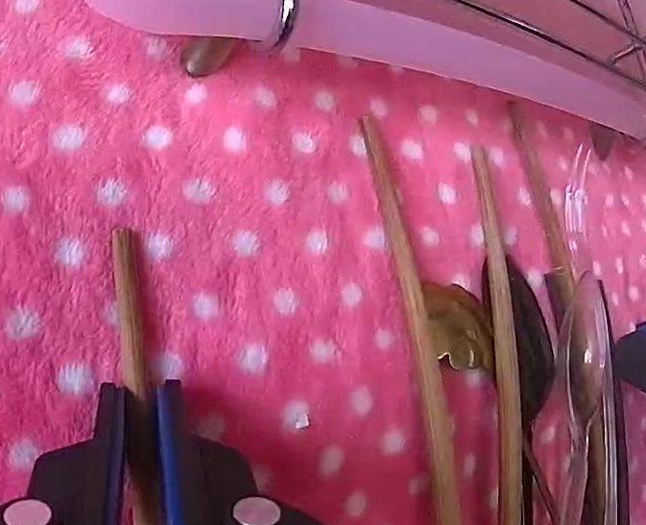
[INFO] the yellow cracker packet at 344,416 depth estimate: Not in view.
